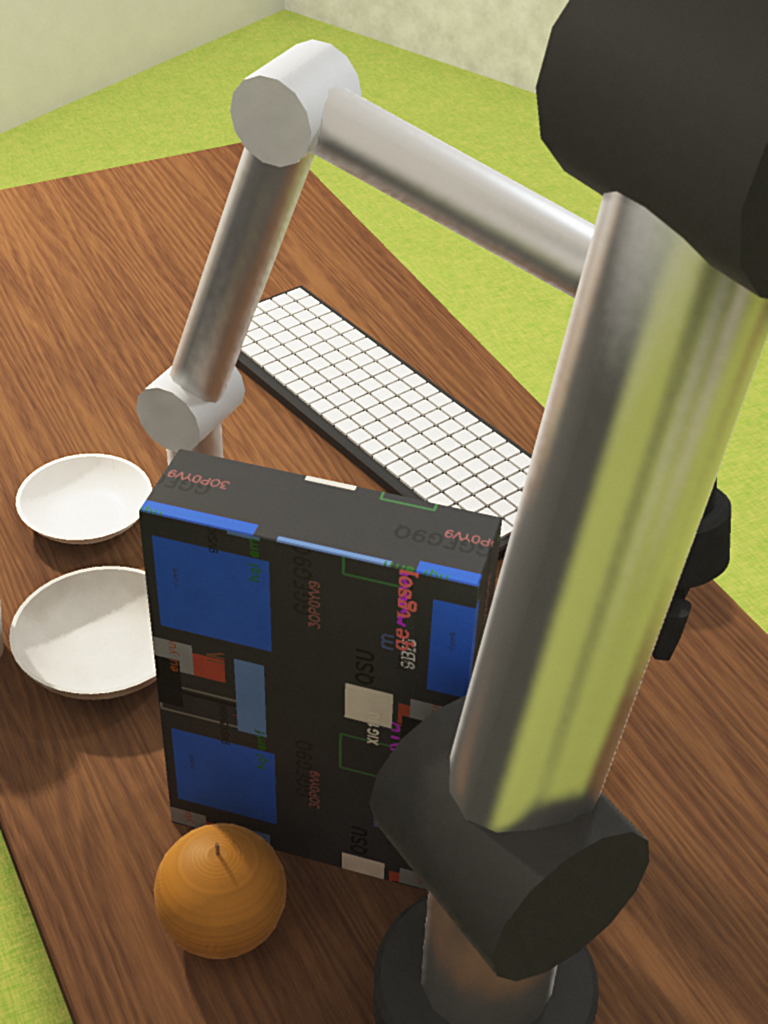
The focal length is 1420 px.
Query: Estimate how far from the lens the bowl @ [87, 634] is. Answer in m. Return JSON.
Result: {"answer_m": 1.107}
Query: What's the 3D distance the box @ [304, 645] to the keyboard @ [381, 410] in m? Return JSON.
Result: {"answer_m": 0.525}
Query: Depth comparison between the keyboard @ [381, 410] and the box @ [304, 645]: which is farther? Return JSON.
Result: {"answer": "keyboard"}
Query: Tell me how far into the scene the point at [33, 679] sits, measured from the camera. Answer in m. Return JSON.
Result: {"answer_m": 1.034}
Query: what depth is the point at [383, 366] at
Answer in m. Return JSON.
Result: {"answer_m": 1.376}
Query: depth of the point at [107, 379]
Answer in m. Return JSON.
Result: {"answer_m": 1.372}
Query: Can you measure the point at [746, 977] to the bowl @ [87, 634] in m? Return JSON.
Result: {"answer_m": 0.543}
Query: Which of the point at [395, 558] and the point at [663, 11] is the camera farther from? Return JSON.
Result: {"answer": "point at [395, 558]"}
